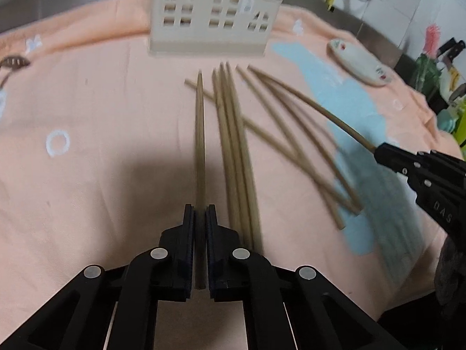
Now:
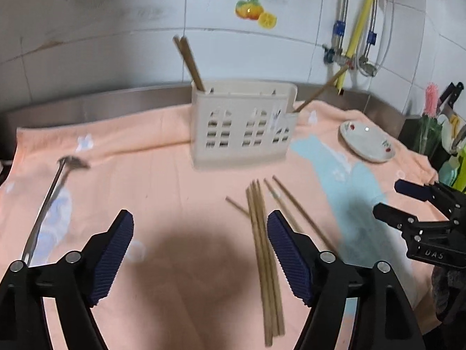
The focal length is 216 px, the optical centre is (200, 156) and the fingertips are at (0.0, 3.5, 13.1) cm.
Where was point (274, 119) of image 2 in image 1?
out of view
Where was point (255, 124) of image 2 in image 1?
[225, 0]
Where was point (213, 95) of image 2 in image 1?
out of view
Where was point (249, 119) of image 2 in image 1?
out of view
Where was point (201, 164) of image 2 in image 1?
[158, 48]
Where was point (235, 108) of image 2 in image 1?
out of view
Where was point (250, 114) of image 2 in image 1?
out of view
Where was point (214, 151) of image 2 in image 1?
[174, 30]
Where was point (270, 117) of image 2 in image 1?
out of view
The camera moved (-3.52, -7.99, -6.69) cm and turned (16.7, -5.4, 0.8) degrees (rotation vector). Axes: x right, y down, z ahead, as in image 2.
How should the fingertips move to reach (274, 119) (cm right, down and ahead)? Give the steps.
Same point in image 1: out of view, so can't triangulate
Depth ≈ 34.2 cm
Right of the camera ≈ 12.4 cm
Down from the camera ≈ -6.2 cm
From the fingertips = (right, down, depth) − fingertips = (12.4, -6.2, 34.2) − (0.0, 3.5, 13.1) = (12.4, -9.7, 21.1) cm
Between the fingers? no
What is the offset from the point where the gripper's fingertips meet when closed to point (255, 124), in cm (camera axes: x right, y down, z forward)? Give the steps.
Same point in image 1: (225, 0)
Lens distortion: too large to triangulate
Depth ≈ 33.9 cm
Right of the camera ≈ 9.0 cm
Down from the camera ≈ -5.3 cm
From the fingertips = (right, down, depth) − fingertips = (9.0, -5.3, 33.9) − (0.0, 3.5, 13.1) = (9.0, -8.8, 20.8) cm
Between the fingers? no
